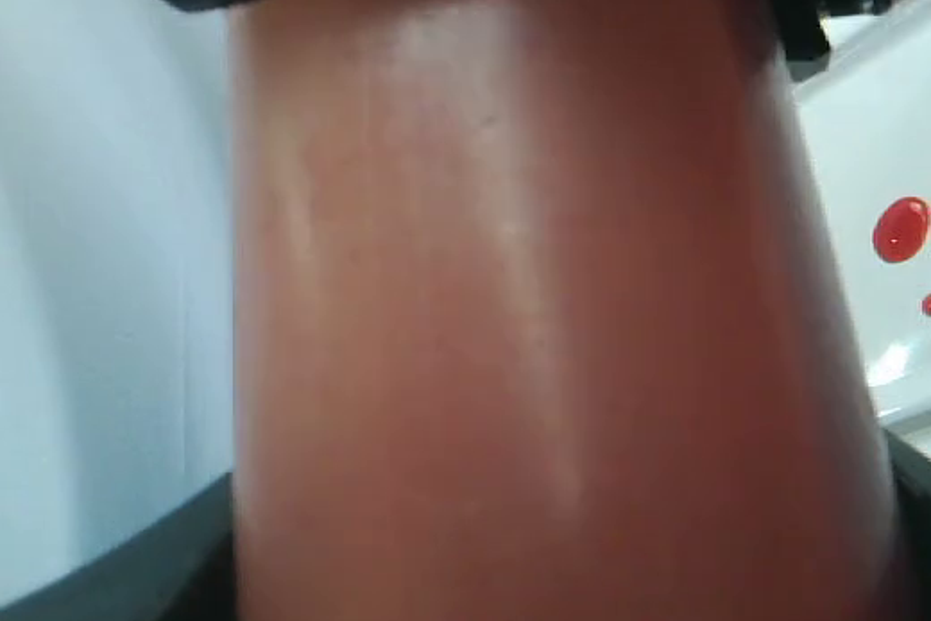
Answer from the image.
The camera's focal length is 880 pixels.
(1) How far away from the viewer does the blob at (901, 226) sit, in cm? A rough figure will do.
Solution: 42cm
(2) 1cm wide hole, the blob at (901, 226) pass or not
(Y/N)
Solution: N
